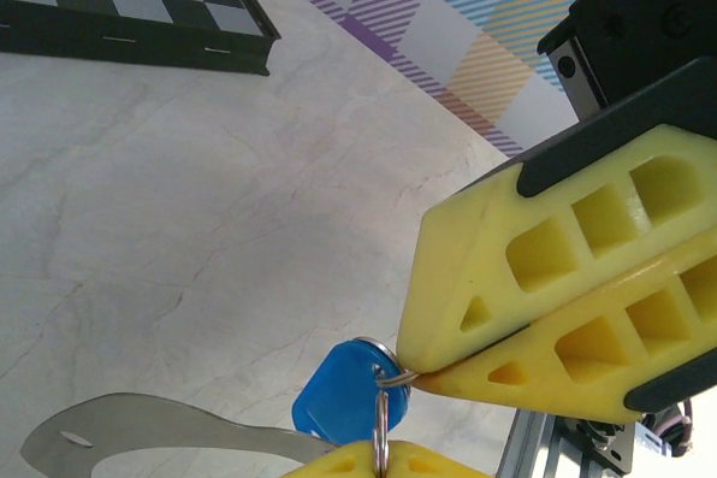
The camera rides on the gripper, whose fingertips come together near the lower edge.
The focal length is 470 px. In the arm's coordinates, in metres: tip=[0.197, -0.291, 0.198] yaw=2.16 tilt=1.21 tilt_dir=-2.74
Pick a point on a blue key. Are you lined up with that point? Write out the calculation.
Blue key: at (341, 395)
Going straight down, the gripper lands: below the picture
Gap right in the picture ≈ -0.005 m
Gap up in the picture ≈ 0.020 m
Picture right, in the arm's axes = (cos(yaw), sin(yaw)) = (cos(2.16), sin(2.16)) = (-0.556, 0.831)
Picture up, in the arm's axes = (-sin(yaw), cos(yaw)) = (-0.831, -0.556)
Move = gap right * picture right + gap up * picture up = -0.005 * (-0.556, 0.831) + 0.020 * (-0.831, -0.556) = (-0.014, -0.015) m
New position = tip + move = (0.197, -0.291) + (-0.014, -0.015) = (0.183, -0.306) m
Distance to move = sqrt((-0.014)^2 + (-0.015)^2) = 0.021 m
Lined up (within 0.02 m)? 0.021 >= 0.02, so no
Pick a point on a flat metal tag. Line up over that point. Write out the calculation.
Flat metal tag: at (156, 424)
Going straight down, the gripper lands: below the picture
Gap right in the picture ≈ -0.044 m
Gap up in the picture ≈ 0.074 m
Picture right, in the arm's axes = (cos(yaw), sin(yaw)) = (cos(2.16), sin(2.16)) = (-0.556, 0.831)
Picture up, in the arm's axes = (-sin(yaw), cos(yaw)) = (-0.831, -0.556)
Move = gap right * picture right + gap up * picture up = -0.044 * (-0.556, 0.831) + 0.074 * (-0.831, -0.556) = (-0.037, -0.078) m
New position = tip + move = (0.197, -0.291) + (-0.037, -0.078) = (0.160, -0.369) m
Distance to move = sqrt((-0.037)^2 + (-0.078)^2) = 0.086 m
Lined up to begin with (within 0.02 m)? 0.086 >= 0.02, so no
